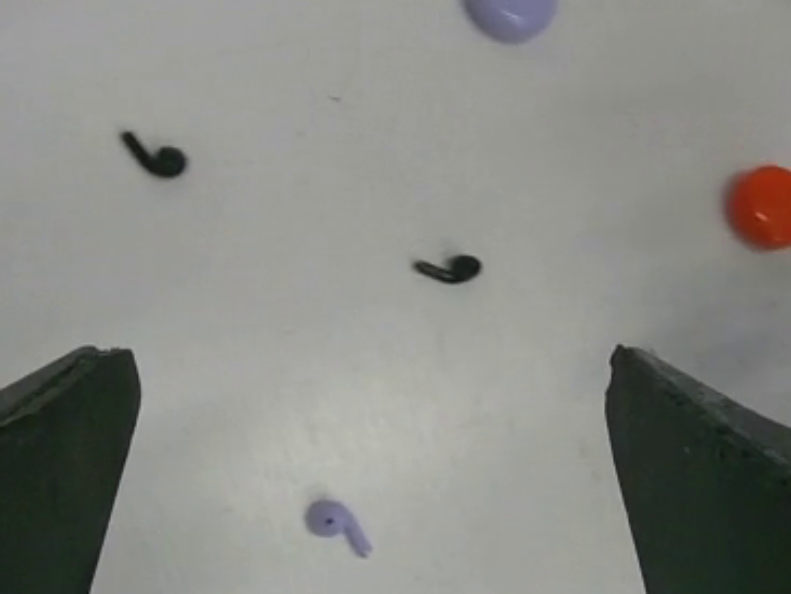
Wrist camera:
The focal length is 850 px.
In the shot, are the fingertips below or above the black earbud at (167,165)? below
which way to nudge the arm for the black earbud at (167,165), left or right left
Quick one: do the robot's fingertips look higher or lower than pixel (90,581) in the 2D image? higher
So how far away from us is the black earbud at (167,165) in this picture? 393 mm
